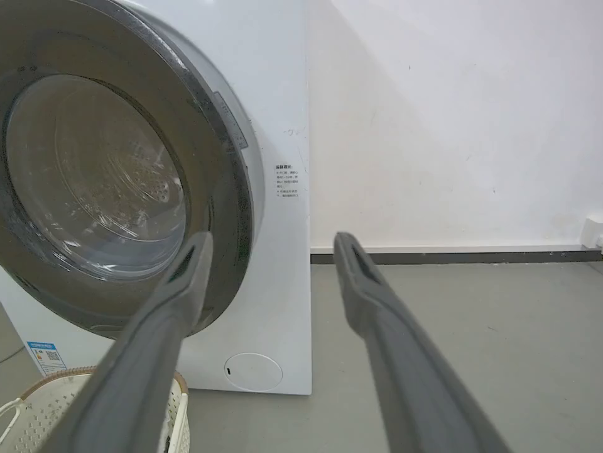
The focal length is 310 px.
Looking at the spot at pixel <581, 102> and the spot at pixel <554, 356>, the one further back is the spot at pixel <581, 102>.
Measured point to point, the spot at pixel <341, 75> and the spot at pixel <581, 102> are 64.1 centimeters apart.
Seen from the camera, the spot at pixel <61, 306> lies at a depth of 46.8 centimeters.
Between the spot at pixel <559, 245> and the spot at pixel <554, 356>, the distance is 46.5 centimeters.
